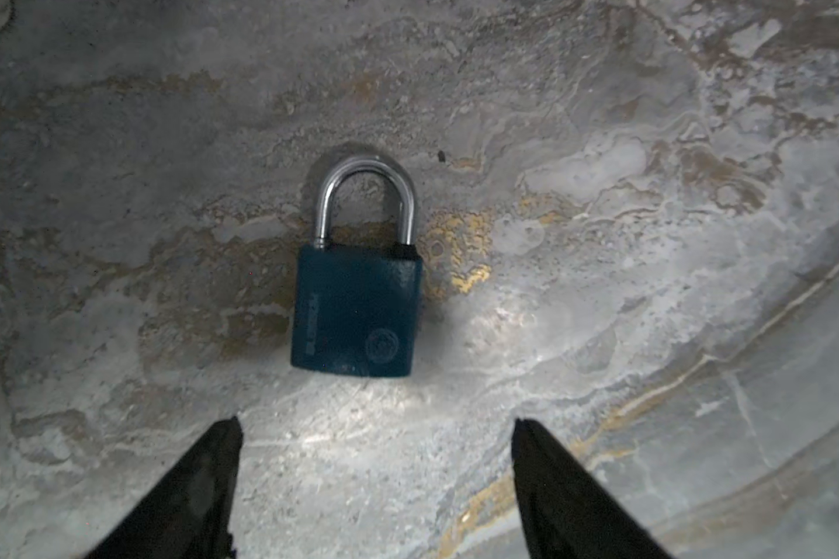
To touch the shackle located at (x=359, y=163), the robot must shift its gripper 4 mm to the left, 50 mm up and 54 mm forward.
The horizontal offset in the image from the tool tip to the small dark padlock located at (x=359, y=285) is 4 mm to the left.
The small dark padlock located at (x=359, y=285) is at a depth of 114 mm.
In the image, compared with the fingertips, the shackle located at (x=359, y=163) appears higher.
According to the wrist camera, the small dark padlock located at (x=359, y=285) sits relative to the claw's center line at 22 mm up.
